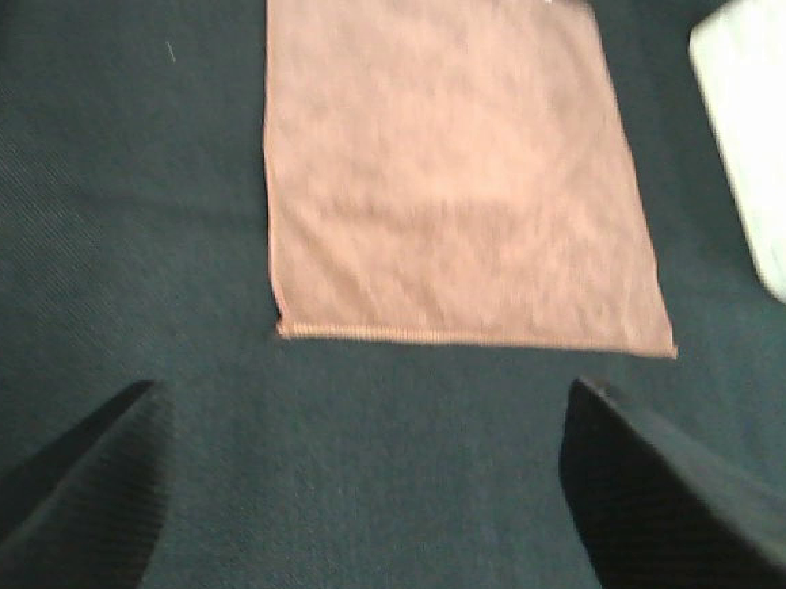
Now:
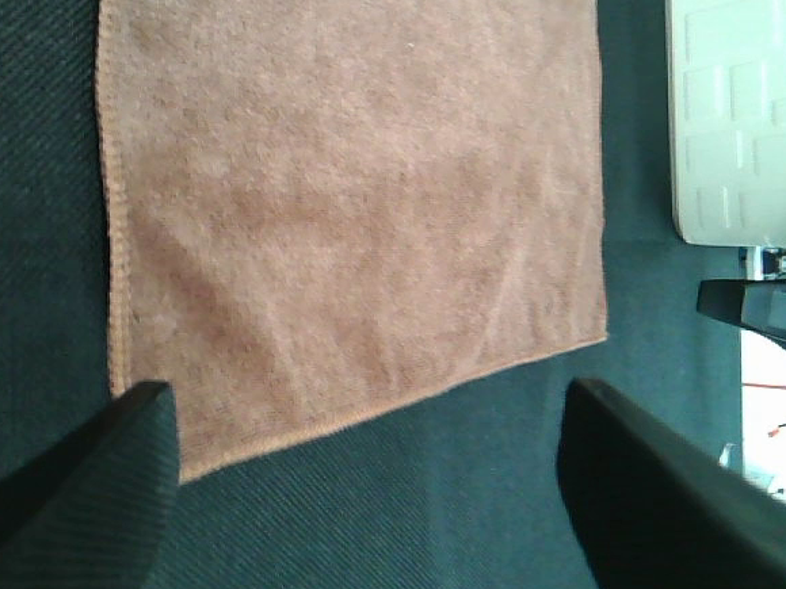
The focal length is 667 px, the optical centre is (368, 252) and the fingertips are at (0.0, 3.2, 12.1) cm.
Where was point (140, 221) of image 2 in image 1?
[283, 204]
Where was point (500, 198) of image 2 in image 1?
[535, 229]
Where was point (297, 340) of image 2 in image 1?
[374, 281]
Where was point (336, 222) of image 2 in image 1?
[398, 224]
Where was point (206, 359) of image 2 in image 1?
[319, 275]
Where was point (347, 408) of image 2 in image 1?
[412, 325]
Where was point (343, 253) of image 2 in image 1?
[404, 241]
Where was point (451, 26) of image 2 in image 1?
[478, 129]
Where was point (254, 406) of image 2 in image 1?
[348, 307]
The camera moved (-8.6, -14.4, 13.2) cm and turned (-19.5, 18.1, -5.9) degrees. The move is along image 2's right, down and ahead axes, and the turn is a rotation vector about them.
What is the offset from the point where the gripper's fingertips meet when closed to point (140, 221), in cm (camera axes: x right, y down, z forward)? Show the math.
Same point in image 1: (283, 204)
Lens distortion: small
Without the rotation = (283, 204) rotated by (19.5, -18.1, 5.9) degrees = (50, -83)
Disparity in y = -83 − 221 = -304 px
Pixels from centre = -83 − 252 = -335 px
Depth = (focal length × move down − pixels from centre × move ahead) / disparity = (667 × (-14.4) − (-335) × 13.2) / (-304) = (-9604.8 − (-4422)) / (-304) = -5182.8 / (-304) = 17.0 cm
Right of the camera = (x − centre x) × depth / focal length = (140 − 368) × 17.0 / 667 = -5.8 cm
Down from the camera = (y − centre y) × depth / focal length = (221 − 252) × 17.0 / 667 = -0.8 cm
Offset = (right, down, depth) − fingertips = (-5.8, -0.8, 17.0) − (0.0, 3.2, 12.1) = (-5.8, -4.0, 4.9) cm
If I closed now, would that point be between the fingertips? no
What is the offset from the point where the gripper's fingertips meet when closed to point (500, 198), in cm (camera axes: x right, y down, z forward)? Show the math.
Same point in image 1: (535, 229)
Lens distortion: small
Without the rotation = (535, 229) rotated by (19.5, -18.1, 5.9) degrees = (337, 0)
Disparity in y = 0 − 198 = -198 px
Pixels from centre = 0 − 252 = -252 px
Depth = (focal length × move down − pixels from centre × move ahead) / disparity = (667 × (-14.4) − (-252) × 13.2) / (-198) = (-9604.8 − (-3326.4)) / (-198) = -6278.4 / (-198) = 31.7 cm
Right of the camera = (x − centre x) × depth / focal length = (500 − 368) × 31.7 / 667 = 6.3 cm
Down from the camera = (y − centre y) × depth / focal length = (198 − 252) × 31.7 / 667 = -2.6 cm
Offset = (right, down, depth) − fingertips = (6.3, -2.6, 31.7) − (0.0, 3.2, 12.1) = (6.3, -5.8, 19.6) cm
If I closed now, would that point be between the fingertips? no
